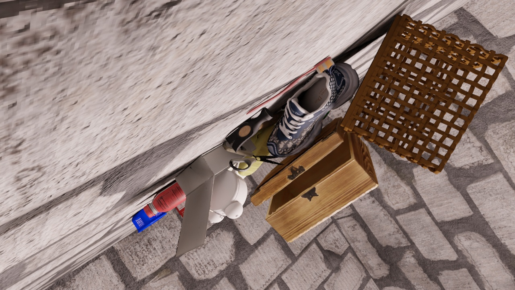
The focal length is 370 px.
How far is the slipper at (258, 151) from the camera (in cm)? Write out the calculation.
Opposite edges: (267, 126), (244, 177)
True size parallel to the image plane ≈ 16.8 cm
Size in pixels = √((267 - 244)² + (177 - 126)²) = 56 px
Depth = focal length · true size / size in pixels = 370 · 16.8 / 56 = 111.0 cm
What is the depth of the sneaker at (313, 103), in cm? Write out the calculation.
Opposite edges: (350, 64), (271, 154)
True size parallel to the image plane ≈ 26.2 cm
Size in pixels = √((350 - 271)² + (154 - 64)²) = 120 px
Depth = focal length · true size / size in pixels = 370 · 26.2 / 120 = 80.8 cm
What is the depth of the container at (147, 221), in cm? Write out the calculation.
Opposite edges: (137, 231), (166, 212)
True size parallel to the image plane ≈ 11.8 cm
Size in pixels = √((166 - 137)² + (231 - 212)²) = 35 px
Depth = focal length · true size / size in pixels = 370 · 11.8 / 35 = 124.7 cm
